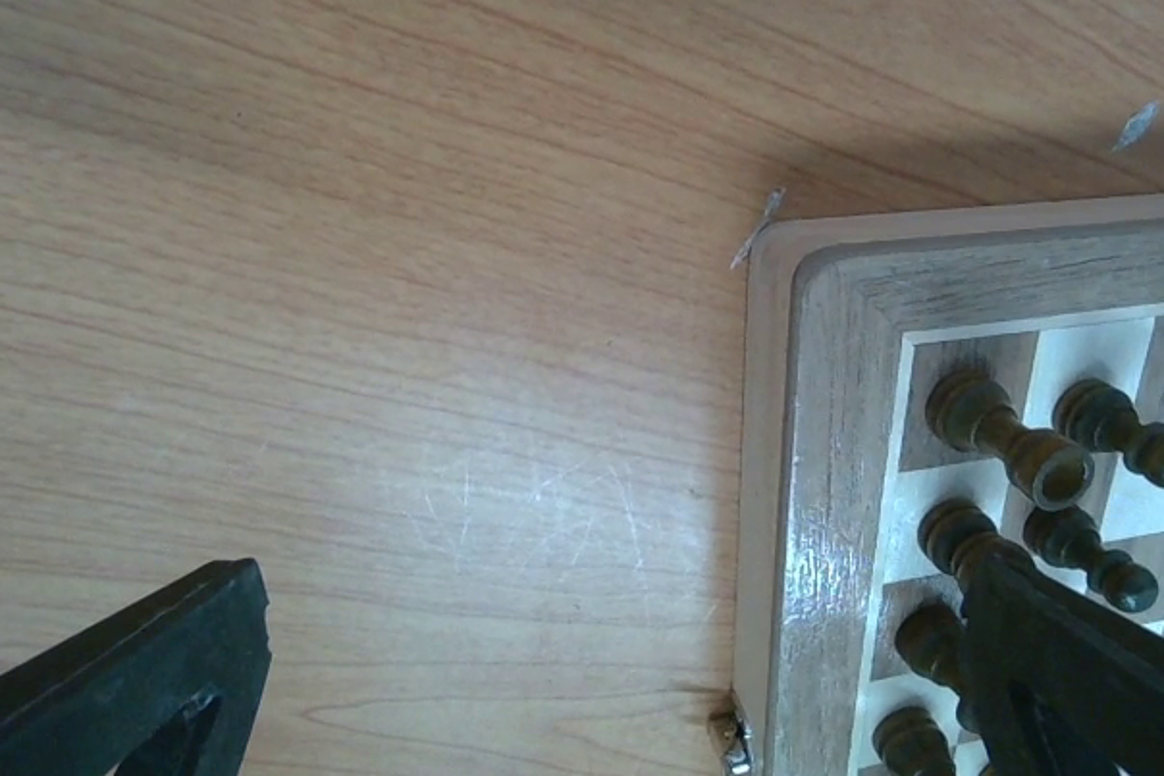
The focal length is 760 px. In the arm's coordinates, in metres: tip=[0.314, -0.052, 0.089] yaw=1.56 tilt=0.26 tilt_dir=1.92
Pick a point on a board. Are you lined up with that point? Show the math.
Board: at (1043, 295)
Going straight down, the gripper lands at: (530, 380)
Gap right in the image ~ 0.105 m
Gap up in the image ~ 0.020 m
Image right, in the arm's axes = (cos(yaw), sin(yaw)) = (cos(1.56), sin(1.56)) = (0.011, 1.000)
Image up, in the arm's axes = (-sin(yaw), cos(yaw)) = (-1.000, 0.011)
Move = gap right * image right + gap up * image up = 0.105 * (0.011, 1.000) + 0.020 * (-1.000, 0.011) = (-0.019, 0.105) m
New position = tip + move = (0.314, -0.052) + (-0.019, 0.105) = (0.295, 0.053) m
Distance to move = sqrt((-0.019)**2 + 0.105**2) = 0.107 m
Lined up (within 0.02 m)? 0.107 >= 0.02, so no
